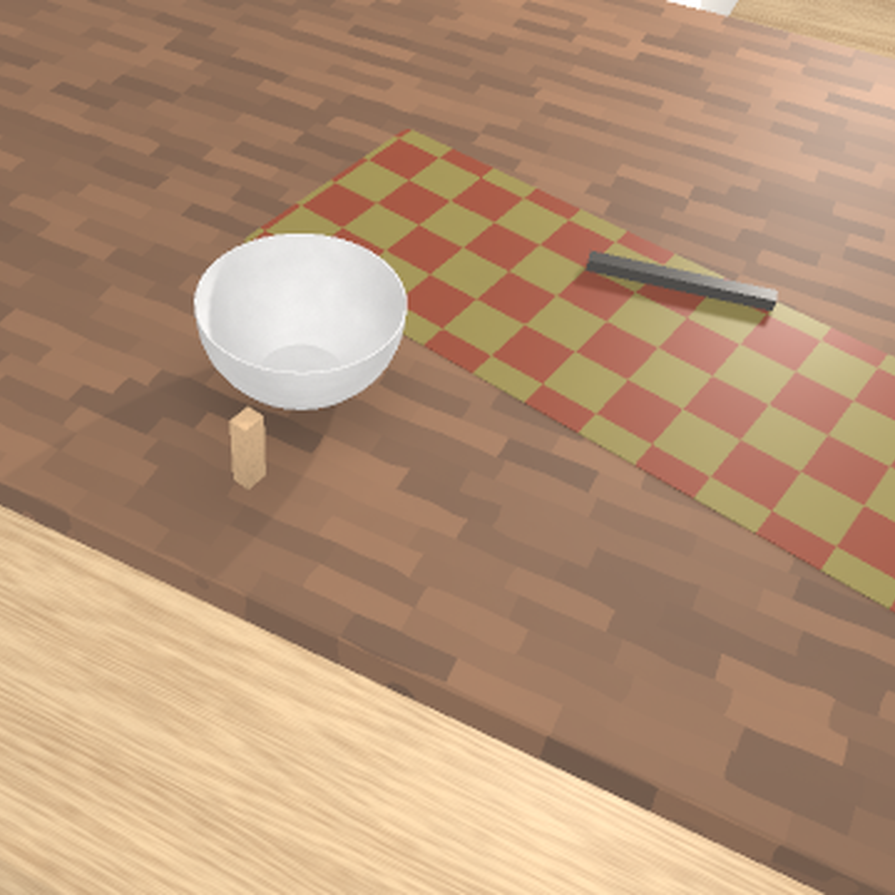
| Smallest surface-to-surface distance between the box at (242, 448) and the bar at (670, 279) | 12 inches |
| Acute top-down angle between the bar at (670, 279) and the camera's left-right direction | 14° |
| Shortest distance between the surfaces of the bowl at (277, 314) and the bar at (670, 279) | 7 inches |
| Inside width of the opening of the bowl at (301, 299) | 5 inches |
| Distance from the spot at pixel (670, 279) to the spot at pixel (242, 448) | 14 inches |
